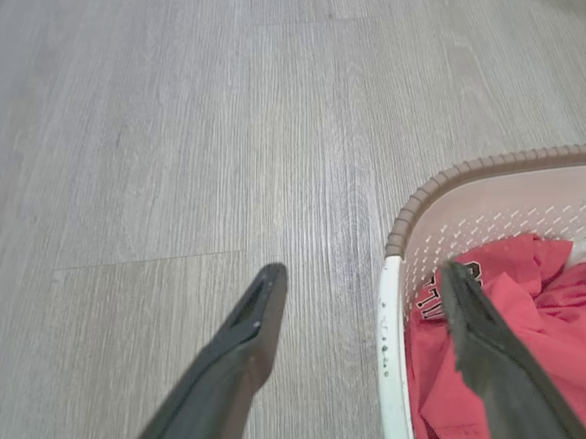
Please report the distance between the lens and pixel 269,63. Give it in cm. Format: JSON
Answer: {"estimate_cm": 48.4}
Camera distance of pixel 89,8, in cm? Format: JSON
Answer: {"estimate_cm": 58.0}
Tell me the distance from the viewpoint to pixel 84,308. Give it in cm. Format: JSON
Answer: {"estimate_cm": 38.8}
Range to pixel 125,425, in cm? Format: JSON
Answer: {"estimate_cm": 33.2}
depth of pixel 272,250
Give it in cm. Format: JSON
Answer: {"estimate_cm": 37.6}
Is pixel 109,68 located more distant from the camera compared to pixel 263,214? Format: JSON
Answer: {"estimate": true}
